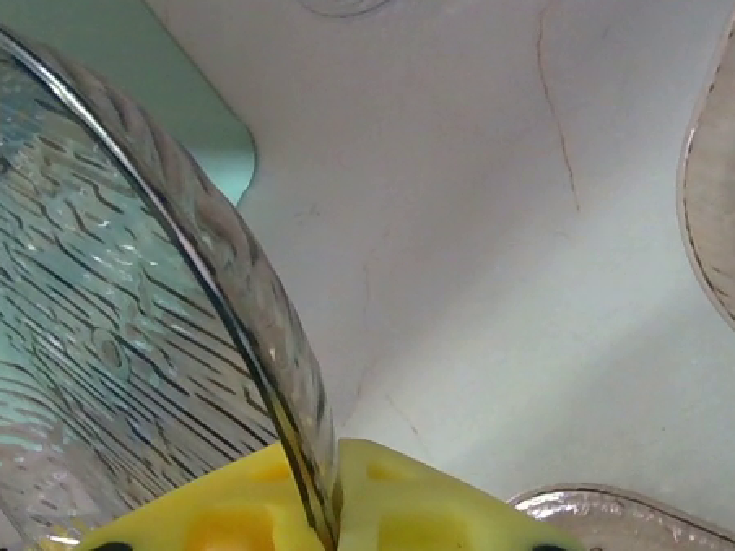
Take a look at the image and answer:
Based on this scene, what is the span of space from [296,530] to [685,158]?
181mm

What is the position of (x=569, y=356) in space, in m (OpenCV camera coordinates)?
(0.072, 0.029, 0.236)

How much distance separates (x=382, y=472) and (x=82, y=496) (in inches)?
4.20

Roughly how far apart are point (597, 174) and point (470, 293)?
6.8cm

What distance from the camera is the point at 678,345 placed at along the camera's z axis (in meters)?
0.212

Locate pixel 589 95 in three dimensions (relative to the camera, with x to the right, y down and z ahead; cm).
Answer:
(7.6, -6.2, 22.1)

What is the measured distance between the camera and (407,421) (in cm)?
29.0

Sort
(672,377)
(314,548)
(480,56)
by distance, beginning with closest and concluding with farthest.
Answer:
(314,548), (672,377), (480,56)

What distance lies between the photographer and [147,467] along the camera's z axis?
0.480ft

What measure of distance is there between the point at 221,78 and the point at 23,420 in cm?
24.0

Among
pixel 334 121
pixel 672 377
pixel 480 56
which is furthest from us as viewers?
pixel 334 121

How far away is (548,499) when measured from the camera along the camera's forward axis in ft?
0.811

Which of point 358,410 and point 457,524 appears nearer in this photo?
point 457,524

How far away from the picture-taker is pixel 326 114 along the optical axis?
0.986ft

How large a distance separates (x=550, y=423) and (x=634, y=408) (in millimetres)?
32

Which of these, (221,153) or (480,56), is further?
(221,153)

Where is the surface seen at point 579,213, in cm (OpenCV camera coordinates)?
(7.4, -2.2, 22.8)

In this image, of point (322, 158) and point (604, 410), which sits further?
point (322, 158)

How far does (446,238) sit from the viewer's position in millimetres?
265

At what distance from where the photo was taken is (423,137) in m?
0.267

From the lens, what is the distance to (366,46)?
0.280 meters

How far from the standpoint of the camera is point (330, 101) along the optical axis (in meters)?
0.298
